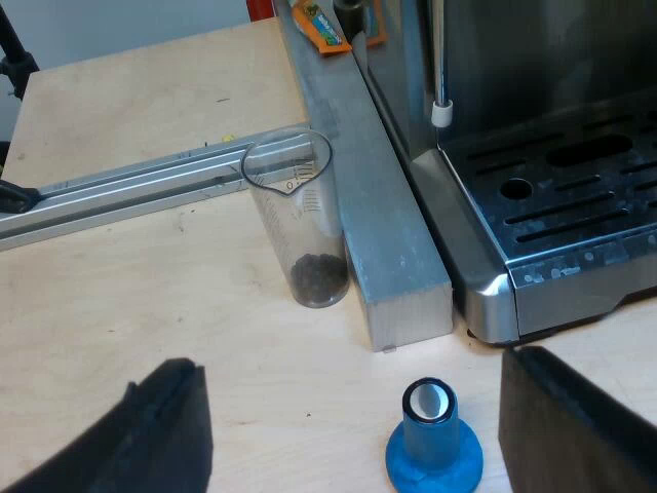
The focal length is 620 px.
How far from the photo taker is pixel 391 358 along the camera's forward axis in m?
0.38

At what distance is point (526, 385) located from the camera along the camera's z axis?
0.10m

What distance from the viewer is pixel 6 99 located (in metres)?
1.26

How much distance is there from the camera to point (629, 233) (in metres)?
0.35

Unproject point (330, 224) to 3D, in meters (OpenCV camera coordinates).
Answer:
(-0.004, -0.022, 0.360)

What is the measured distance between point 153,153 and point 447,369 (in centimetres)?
33.1

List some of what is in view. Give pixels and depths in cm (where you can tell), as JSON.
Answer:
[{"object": "bar", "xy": [395, 258], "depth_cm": 36.5}, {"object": "blue tamper", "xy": [433, 446], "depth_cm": 28.8}, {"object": "clear measuring glass", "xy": [299, 221]}, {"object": "espresso machine", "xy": [534, 154], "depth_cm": 40.0}]

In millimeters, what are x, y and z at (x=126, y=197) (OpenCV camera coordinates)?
(-163, -50, 486)

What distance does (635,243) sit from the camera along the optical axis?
0.34m

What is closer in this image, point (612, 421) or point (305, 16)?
point (612, 421)

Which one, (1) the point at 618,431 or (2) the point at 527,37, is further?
(2) the point at 527,37

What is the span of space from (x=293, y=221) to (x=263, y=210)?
0.02m

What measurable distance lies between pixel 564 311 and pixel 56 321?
1.097ft

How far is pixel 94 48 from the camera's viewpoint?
119.0 centimetres

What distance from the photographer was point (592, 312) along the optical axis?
0.36m

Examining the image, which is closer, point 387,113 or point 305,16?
point 387,113

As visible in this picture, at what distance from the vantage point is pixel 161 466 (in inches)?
3.64

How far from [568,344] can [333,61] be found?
0.967ft
